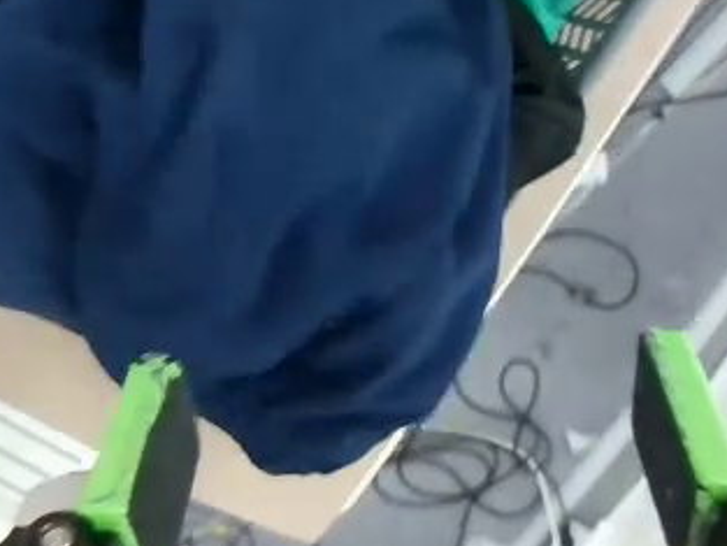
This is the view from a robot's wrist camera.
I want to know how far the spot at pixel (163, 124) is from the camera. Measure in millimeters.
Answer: 215
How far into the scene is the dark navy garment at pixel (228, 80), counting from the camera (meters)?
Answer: 0.206
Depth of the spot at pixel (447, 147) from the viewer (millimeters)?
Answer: 249
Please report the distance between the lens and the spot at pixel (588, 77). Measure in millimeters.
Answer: 373
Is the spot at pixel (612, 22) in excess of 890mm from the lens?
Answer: No.
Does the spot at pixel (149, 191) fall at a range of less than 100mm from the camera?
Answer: No.
